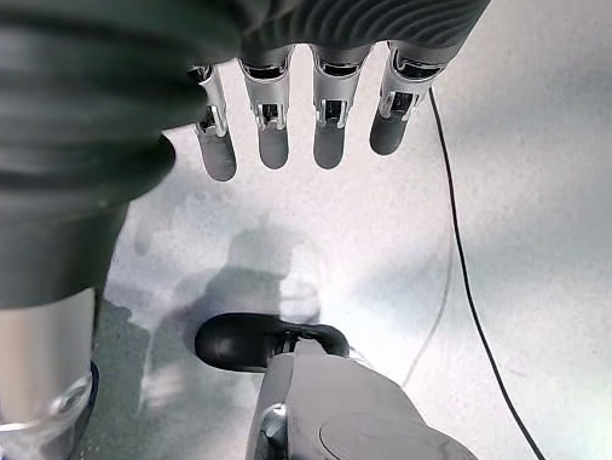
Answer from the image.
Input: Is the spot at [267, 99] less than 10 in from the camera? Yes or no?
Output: Yes.
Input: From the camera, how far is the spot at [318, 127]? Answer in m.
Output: 0.176
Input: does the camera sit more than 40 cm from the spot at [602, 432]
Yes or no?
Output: Yes.
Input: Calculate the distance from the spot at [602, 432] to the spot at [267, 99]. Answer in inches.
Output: 28.0
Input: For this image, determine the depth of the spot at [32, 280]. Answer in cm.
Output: 5.1
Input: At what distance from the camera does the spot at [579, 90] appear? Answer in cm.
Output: 63.6
